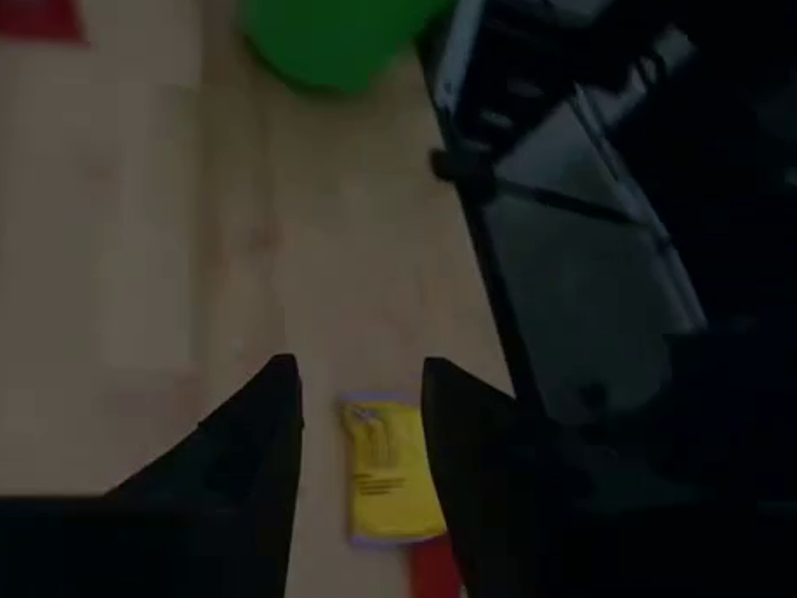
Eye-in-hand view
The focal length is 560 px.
Does the yellow candy at (x=377, y=471) lie on the left-hand or right-hand side of the gripper? Answer "None" if you can't see it.
My answer: right.
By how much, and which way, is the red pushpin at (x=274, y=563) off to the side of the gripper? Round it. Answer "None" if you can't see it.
None
